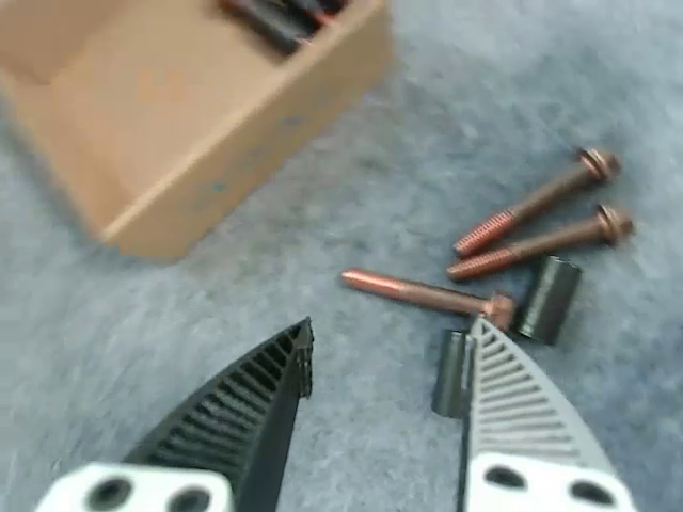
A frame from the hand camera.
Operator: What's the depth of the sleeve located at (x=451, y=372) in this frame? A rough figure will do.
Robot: The estimated depth of the sleeve located at (x=451, y=372) from the camera is 8 in.
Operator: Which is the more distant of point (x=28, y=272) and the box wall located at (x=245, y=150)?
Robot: In this photo, of point (x=28, y=272) and the box wall located at (x=245, y=150), the more distant one is point (x=28, y=272).
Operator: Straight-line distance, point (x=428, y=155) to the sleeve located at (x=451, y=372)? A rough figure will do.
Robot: The 3D distance between point (x=428, y=155) and the sleeve located at (x=451, y=372) comes to 4 in.
